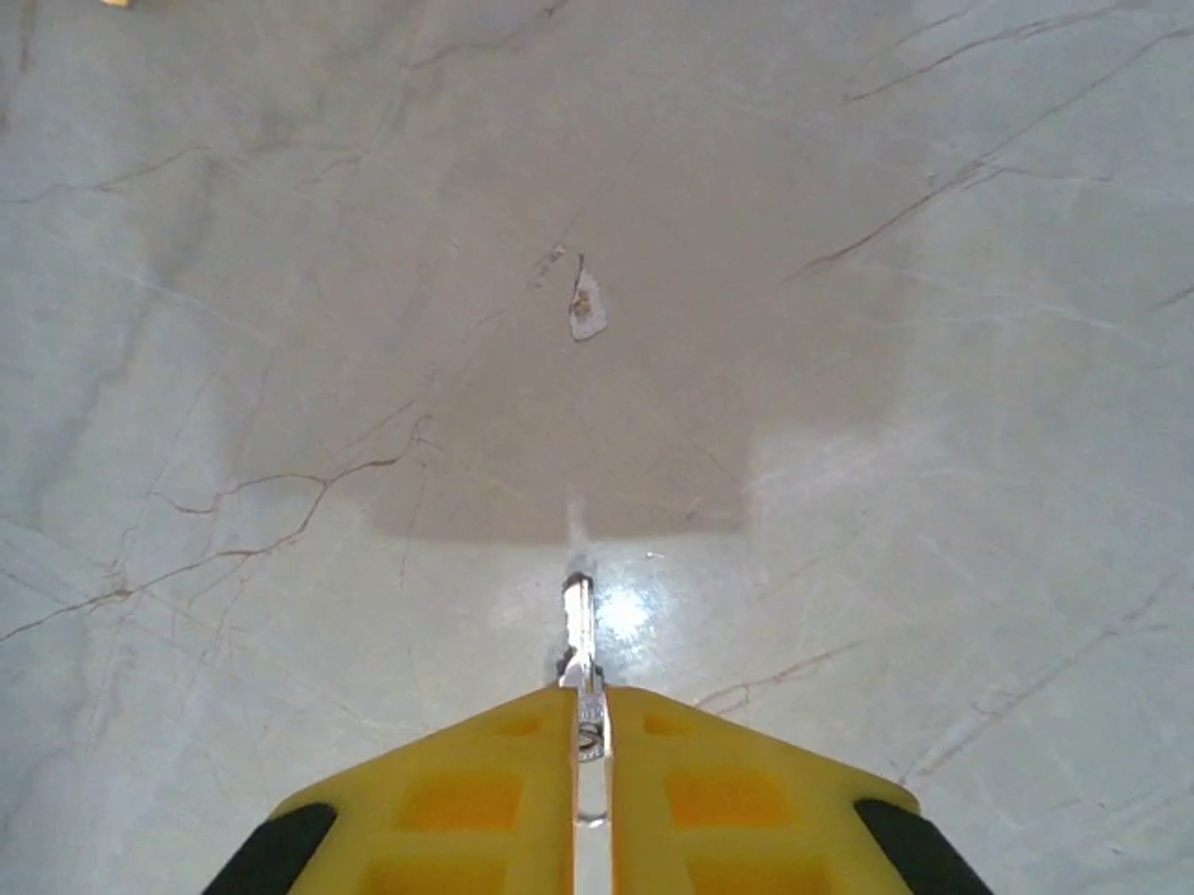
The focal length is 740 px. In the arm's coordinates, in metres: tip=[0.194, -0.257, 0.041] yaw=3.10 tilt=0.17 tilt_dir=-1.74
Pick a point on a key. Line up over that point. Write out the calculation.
Key: pixel (581, 618)
Going straight down, the gripper lands at: (587, 614)
Error right in the image ≈ -0.001 m
Error up in the image ≈ 0.000 m
Image right, in the arm's axes = (cos(yaw), sin(yaw)) = (cos(3.10), sin(3.10)) = (-0.999, 0.042)
Image up, in the arm's axes = (-sin(yaw), cos(yaw)) = (-0.042, -0.999)
Move = error right × image right + error up × image up = -0.001 × (-0.999, 0.042) + 0.000 × (-0.042, -0.999) = (0.001, 0.000) m
Goal = tip + move = (0.194, -0.257) + (0.001, 0.000) = (0.195, -0.257) m
Length of the move = √(0.001² + 0.000²) = 0.001 m
Already lined up (within 0.02 m)? 0.001 < 0.02, so yes
